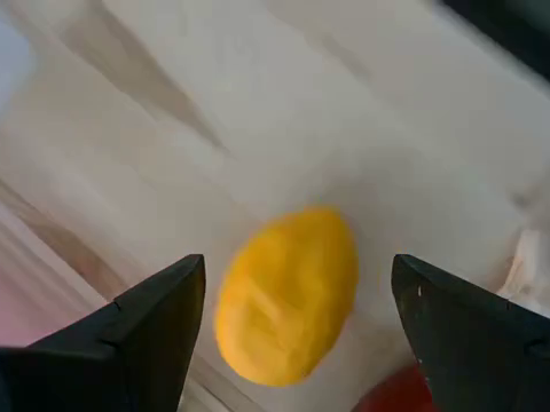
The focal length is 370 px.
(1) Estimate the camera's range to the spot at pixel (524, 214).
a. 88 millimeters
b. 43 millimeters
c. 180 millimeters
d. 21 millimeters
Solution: c
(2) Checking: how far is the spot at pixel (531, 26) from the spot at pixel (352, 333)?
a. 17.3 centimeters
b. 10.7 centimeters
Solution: a
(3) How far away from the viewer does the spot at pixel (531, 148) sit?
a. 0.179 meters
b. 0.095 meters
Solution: a
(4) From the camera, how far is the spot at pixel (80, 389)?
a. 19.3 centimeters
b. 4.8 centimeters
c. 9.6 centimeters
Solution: b
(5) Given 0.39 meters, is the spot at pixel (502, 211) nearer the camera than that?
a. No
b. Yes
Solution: b
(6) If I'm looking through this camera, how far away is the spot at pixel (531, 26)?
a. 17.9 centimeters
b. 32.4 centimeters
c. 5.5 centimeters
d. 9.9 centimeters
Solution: a
